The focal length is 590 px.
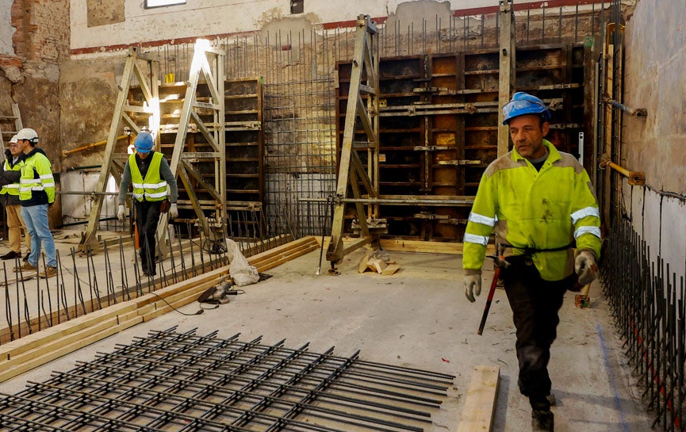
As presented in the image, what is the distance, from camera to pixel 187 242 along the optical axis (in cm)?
946

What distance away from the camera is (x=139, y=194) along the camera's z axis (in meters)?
6.79

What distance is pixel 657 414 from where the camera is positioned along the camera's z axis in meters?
3.32

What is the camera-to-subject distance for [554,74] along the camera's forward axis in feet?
27.8

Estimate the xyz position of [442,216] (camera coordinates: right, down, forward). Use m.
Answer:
(1.51, -0.01, 9.05)

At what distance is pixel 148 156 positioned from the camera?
22.5ft

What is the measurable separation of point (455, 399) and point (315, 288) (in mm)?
3014

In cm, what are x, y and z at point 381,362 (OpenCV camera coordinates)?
(26, 102, 419)

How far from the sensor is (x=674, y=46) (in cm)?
396

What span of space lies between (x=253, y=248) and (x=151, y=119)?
2703mm

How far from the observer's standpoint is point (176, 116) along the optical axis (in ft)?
34.2

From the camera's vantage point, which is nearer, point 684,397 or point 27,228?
point 684,397

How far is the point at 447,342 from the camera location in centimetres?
459

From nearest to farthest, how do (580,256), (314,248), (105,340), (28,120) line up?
(580,256) → (105,340) → (314,248) → (28,120)

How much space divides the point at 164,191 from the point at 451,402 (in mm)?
4555

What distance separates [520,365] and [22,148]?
6.06 meters

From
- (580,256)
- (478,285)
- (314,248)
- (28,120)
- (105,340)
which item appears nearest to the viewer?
(580,256)

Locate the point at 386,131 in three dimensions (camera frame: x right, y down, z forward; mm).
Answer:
(682, -1349, 9218)

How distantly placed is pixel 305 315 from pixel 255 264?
196 cm

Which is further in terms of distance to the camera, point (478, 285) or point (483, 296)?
point (483, 296)

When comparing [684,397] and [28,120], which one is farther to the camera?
[28,120]

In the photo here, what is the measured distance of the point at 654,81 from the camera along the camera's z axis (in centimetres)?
465

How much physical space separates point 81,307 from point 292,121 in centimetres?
560
